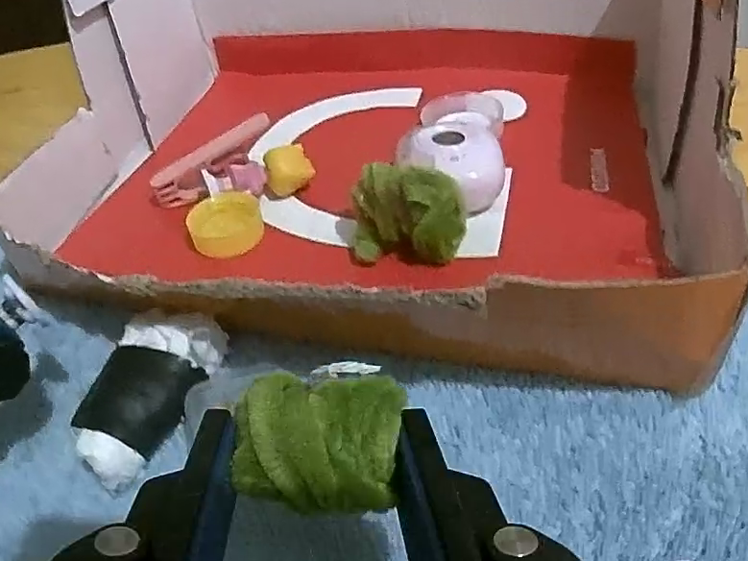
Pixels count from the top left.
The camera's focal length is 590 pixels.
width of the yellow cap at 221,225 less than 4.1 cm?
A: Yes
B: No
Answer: A
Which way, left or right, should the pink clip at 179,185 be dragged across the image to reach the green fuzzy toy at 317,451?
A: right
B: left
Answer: A
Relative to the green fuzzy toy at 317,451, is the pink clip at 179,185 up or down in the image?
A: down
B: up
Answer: B
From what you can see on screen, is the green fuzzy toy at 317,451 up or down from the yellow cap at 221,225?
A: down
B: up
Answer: A
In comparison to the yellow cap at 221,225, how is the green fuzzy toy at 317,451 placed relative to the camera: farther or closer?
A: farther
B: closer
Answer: B
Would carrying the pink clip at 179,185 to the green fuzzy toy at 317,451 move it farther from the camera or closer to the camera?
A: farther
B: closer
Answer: B
